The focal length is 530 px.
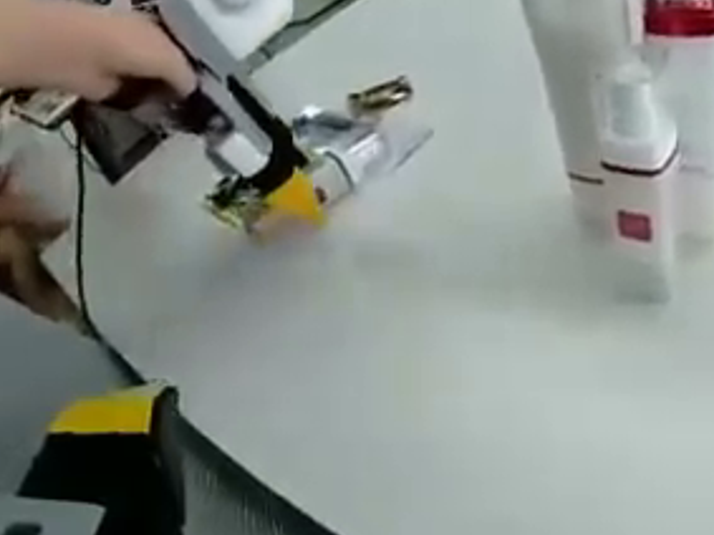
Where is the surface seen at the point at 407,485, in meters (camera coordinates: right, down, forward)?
(0.018, 0.098, 0.223)

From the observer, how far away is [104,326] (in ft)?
1.36

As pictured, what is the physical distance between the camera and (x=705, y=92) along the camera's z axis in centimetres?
17.6

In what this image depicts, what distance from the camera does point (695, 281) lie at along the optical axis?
223mm

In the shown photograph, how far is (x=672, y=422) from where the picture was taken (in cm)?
18.5

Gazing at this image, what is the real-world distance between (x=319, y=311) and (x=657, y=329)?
19.3cm

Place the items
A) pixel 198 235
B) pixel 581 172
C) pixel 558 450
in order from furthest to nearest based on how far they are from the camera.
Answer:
pixel 198 235, pixel 581 172, pixel 558 450

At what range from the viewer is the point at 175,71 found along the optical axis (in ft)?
0.97

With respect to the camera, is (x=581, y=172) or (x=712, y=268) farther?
(x=581, y=172)

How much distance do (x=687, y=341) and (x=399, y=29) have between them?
1.881 ft

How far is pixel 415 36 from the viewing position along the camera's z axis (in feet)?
1.98

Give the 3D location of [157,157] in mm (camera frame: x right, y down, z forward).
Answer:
(-263, -129, 649)

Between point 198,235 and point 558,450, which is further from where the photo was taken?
point 198,235

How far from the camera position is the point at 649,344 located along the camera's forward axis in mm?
215

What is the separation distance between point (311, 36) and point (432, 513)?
29.36 inches

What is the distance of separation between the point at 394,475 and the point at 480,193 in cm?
19.6

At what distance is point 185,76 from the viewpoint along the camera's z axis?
0.981 feet

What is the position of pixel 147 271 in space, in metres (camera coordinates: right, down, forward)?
(-0.187, 0.011, 0.450)

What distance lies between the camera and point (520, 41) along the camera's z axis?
486mm

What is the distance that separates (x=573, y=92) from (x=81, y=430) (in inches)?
9.36

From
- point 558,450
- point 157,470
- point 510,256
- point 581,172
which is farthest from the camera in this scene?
point 510,256

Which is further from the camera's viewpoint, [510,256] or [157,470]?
[510,256]

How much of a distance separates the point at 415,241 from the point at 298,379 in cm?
11.5
